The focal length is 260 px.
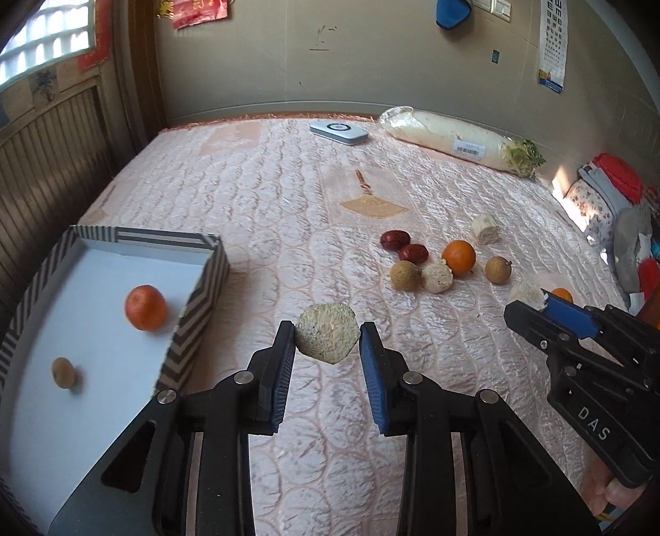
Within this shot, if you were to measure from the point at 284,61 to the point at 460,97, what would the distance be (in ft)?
1.827

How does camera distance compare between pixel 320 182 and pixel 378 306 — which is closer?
pixel 378 306

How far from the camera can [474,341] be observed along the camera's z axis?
176 millimetres

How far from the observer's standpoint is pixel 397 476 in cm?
11.3

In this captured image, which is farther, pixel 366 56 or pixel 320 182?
pixel 366 56

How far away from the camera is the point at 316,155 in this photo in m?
0.356

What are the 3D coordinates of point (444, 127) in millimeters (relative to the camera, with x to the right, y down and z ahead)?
(197, -241, 366)

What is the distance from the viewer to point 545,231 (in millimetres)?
285

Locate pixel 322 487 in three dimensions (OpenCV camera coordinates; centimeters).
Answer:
(-0.4, 12.6, 10.9)

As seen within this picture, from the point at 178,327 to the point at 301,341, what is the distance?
0.076 metres

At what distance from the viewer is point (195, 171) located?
0.320 metres

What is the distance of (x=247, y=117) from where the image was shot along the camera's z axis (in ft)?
1.587

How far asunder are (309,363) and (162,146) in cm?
50.0

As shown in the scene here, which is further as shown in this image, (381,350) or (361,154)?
(361,154)

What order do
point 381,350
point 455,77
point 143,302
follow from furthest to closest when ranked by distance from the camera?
point 455,77, point 143,302, point 381,350

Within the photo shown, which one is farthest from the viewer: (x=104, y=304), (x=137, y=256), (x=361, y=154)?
(x=361, y=154)

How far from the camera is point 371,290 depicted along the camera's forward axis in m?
0.205

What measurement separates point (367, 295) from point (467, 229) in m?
0.160

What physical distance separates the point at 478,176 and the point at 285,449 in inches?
17.74

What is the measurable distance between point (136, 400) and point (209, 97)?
2.498 ft

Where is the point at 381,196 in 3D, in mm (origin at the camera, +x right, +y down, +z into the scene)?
(61, -84, 295)

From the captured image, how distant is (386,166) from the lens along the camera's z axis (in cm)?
35.0

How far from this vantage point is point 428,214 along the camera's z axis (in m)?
0.279
